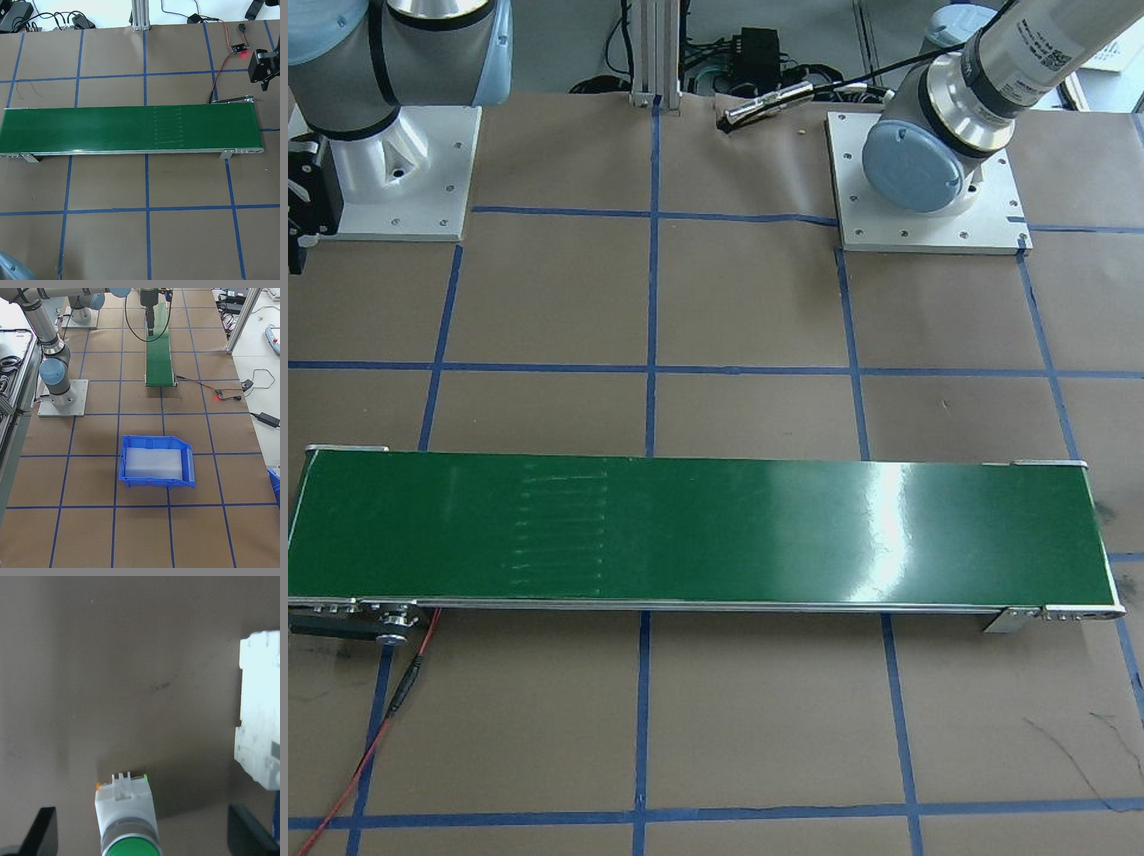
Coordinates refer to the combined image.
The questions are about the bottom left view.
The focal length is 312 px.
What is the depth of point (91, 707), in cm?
18.8
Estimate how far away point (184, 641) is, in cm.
18.4
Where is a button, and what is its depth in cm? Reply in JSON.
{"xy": [128, 828], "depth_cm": 14.4}
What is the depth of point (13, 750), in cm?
19.1
